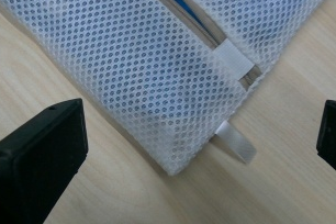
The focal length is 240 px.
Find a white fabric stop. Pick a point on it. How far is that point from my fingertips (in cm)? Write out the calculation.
Where the fingertips would meet: at (199, 106), depth ≈ 11.2 cm
White fabric stop: at (234, 59), depth ≈ 15.7 cm
Forward = object depth − fingertip depth = 15.7 − 11.2 = 4.5 cm
Right of the fingertips ≈ 2.6 cm
Down from the fingertips ≈ -2.8 cm
Total distance = √(forward² + right² + down²) = √(4.5² + 2.6² + (-2.8)²) = 5.9 cm
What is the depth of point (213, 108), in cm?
15.1
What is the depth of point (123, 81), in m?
0.149
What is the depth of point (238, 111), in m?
0.160
